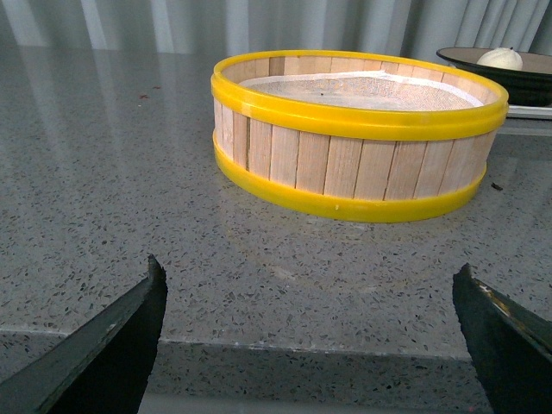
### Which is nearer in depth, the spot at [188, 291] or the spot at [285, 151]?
Out of the spot at [188, 291] and the spot at [285, 151], closest to the camera is the spot at [188, 291].

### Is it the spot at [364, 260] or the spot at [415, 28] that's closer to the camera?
Comparing the spot at [364, 260] with the spot at [415, 28], the nearer to the camera is the spot at [364, 260].

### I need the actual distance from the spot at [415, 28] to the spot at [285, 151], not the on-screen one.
The spot at [415, 28] and the spot at [285, 151] sit about 68.0 cm from each other.

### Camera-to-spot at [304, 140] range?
The estimated depth of the spot at [304, 140] from the camera is 19.5 cm.

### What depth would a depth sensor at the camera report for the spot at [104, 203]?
The spot at [104, 203] sits 21.9 cm from the camera.

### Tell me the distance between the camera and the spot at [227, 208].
The spot at [227, 208] appears at a camera distance of 22.1 cm.

